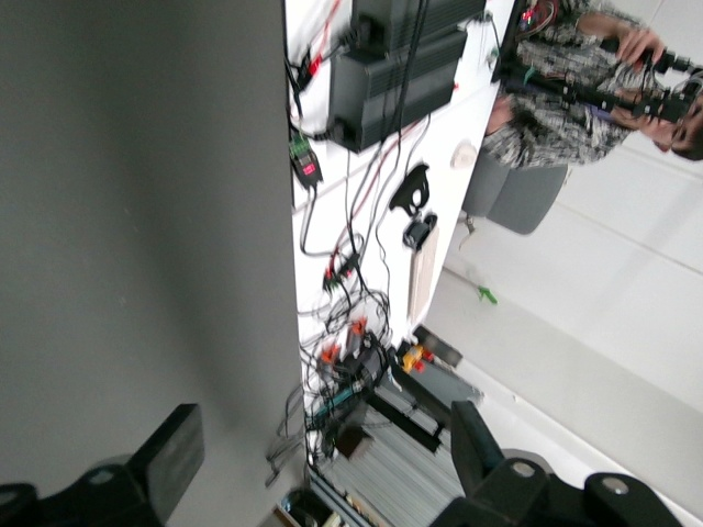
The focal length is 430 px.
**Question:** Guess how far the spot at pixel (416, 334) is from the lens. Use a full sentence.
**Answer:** The camera sees the spot at pixel (416, 334) at a depth of 1.68 m.

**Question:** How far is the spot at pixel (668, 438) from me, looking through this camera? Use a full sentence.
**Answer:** By my estimate, the spot at pixel (668, 438) is 2.21 m from the camera.

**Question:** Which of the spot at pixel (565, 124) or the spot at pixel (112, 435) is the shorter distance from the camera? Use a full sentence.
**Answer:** Between the spot at pixel (565, 124) and the spot at pixel (112, 435), the lens is nearest to the spot at pixel (112, 435).

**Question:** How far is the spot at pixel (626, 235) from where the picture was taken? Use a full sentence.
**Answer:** Along the camera's viewing axis, the spot at pixel (626, 235) is 2.07 m out.

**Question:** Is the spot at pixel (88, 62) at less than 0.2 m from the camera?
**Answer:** No

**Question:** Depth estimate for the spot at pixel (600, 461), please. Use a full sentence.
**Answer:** The range from the camera to the spot at pixel (600, 461) is 2.15 m.

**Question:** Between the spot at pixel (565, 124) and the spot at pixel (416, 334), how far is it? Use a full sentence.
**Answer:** The spot at pixel (416, 334) and the spot at pixel (565, 124) are 0.89 m apart.

